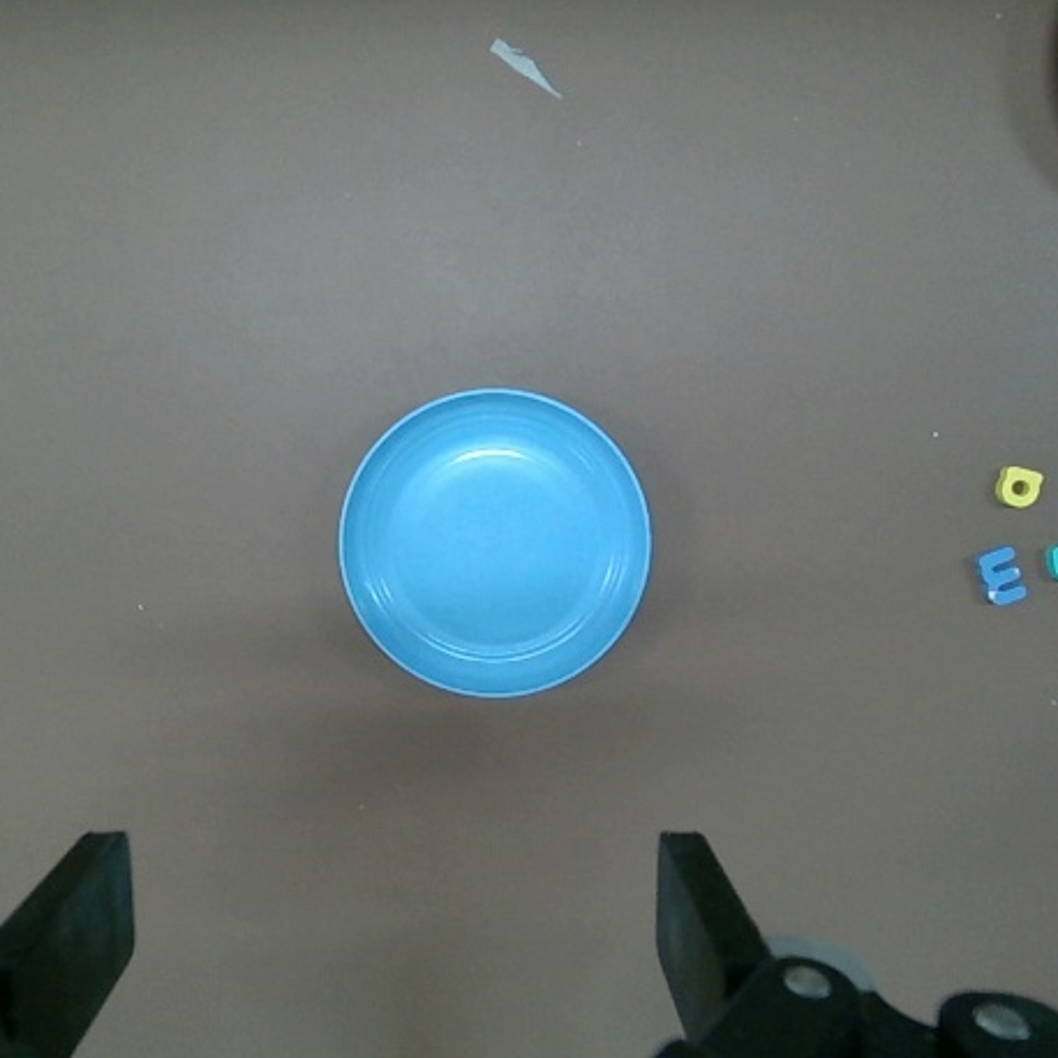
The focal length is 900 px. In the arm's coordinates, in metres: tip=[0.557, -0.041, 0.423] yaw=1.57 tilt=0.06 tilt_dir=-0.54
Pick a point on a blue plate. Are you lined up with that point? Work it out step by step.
Blue plate: at (495, 532)
Where the gripper would land: (457, 519)
Error right in the image ~ 0.024 m
Error up in the image ~ -0.009 m
Image right, in the arm's axes = (cos(yaw), sin(yaw)) = (cos(1.57), sin(1.57)) = (0.001, 1.000)
Image up, in the arm's axes = (-sin(yaw), cos(yaw)) = (-1.000, 0.001)
Move = error right * image right + error up * image up = 0.024 * (0.001, 1.000) + (-0.009) * (-1.000, 0.001) = (0.009, 0.024) m
Goal = tip + move = (0.557, -0.041) + (0.009, 0.024) = (0.566, -0.017) m
Length of the move = sqrt(0.009**2 + 0.024**2) = 0.026 m
Lined up (within 0.02 m)? 0.026 >= 0.02, so no
